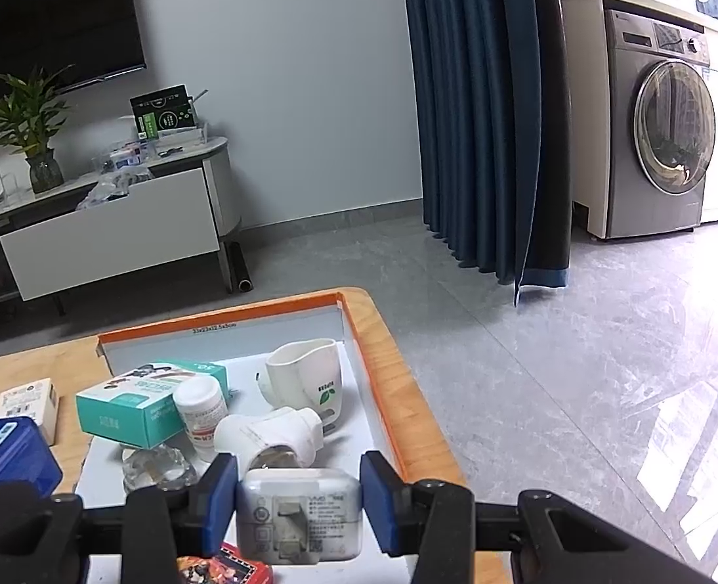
[request] How much distance separates the camera from pixel column 398, row 125?
1. 1.8 meters
2. 0.3 meters
3. 0.5 meters
4. 1.0 meters
[reply] 1.
[request] How much distance separates the camera from pixel column 462, row 249?
1. 5.4 meters
2. 0.8 meters
3. 1.5 meters
4. 2.8 meters
[reply] 3.
[request] How much distance separates the camera from pixel column 318, row 237?
1. 1.8 meters
2. 3.0 meters
[reply] 1.
[request] How much distance separates the camera from pixel column 137, row 479? Round it.
[reply] 0.3 meters.
